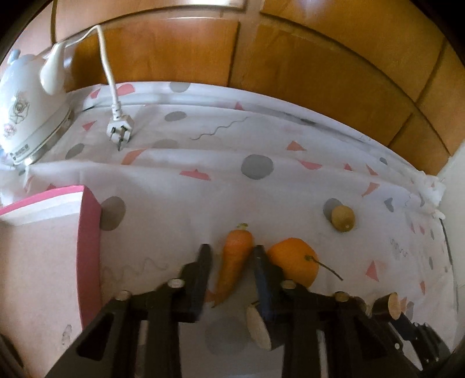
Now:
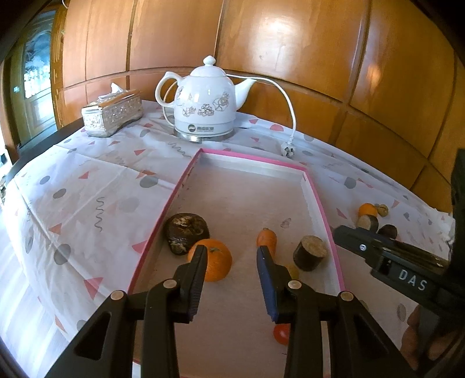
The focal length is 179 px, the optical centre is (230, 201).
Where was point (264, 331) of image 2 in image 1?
out of view
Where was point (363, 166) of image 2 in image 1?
[302, 115]
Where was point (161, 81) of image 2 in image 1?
out of view
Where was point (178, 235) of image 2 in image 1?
out of view
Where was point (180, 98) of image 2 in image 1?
out of view
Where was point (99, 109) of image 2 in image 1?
out of view
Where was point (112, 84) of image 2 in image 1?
out of view
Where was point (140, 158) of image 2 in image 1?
out of view
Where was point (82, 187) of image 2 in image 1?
out of view
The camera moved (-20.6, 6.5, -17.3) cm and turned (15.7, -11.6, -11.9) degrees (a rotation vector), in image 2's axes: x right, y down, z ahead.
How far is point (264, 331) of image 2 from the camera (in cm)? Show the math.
In image 1: out of view, so can't triangulate
Depth by eye ≈ 12.5 cm
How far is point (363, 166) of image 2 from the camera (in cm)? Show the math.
In image 1: (302, 115)
Lens distortion: too large to triangulate
Depth by eye ≈ 42.2 cm
